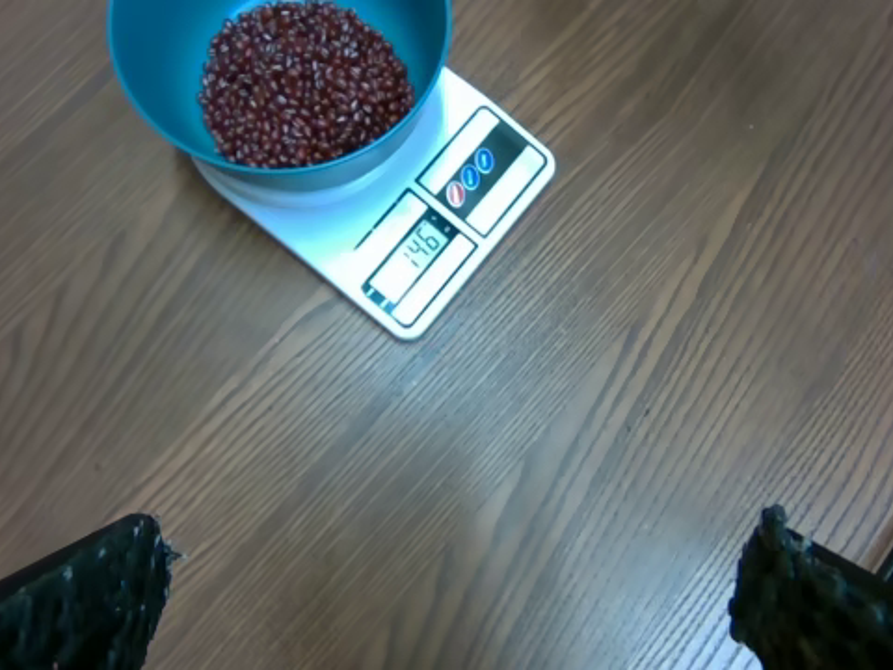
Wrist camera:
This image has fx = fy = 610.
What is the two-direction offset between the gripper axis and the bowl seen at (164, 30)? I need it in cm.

left by 16.0 centimeters, up by 7.8 centimeters

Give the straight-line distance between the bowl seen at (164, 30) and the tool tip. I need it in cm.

34.3 centimeters

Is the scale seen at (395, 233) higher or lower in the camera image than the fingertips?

higher

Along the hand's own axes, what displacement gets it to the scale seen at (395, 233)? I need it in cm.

left by 4.0 centimeters, down by 3.2 centimeters, forward by 28.3 centimeters

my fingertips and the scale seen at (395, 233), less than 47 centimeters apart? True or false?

true

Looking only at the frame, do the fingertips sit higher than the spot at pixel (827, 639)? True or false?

true

